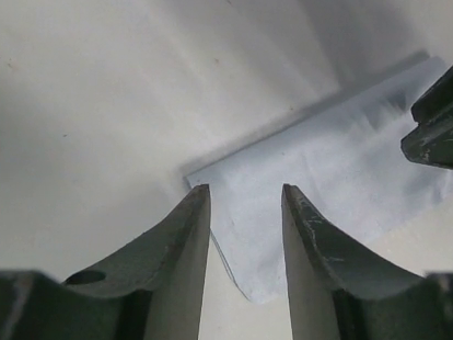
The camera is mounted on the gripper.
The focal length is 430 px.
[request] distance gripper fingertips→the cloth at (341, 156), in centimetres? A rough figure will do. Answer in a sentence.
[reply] Distance from the claw tips to the cloth at (341, 156) is estimated at 7 cm.
